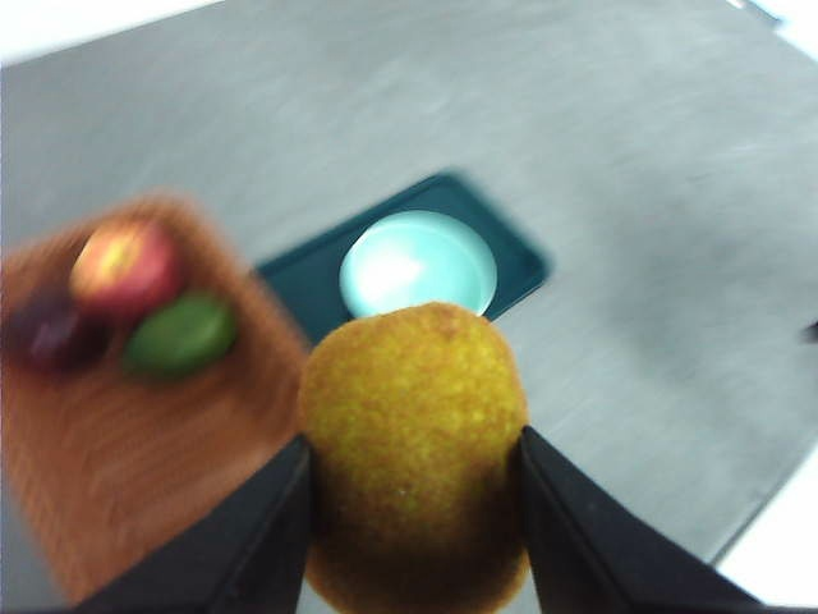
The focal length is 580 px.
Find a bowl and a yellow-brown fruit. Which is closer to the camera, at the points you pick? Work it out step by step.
Bowl: pixel (418, 262), depth ≈ 53.3 cm
Yellow-brown fruit: pixel (416, 449), depth ≈ 10.2 cm
Compare the depths: 10.2 < 53.3
Closer to the camera: yellow-brown fruit
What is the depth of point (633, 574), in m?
0.072
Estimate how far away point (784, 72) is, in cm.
81.0
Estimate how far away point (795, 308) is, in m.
0.593
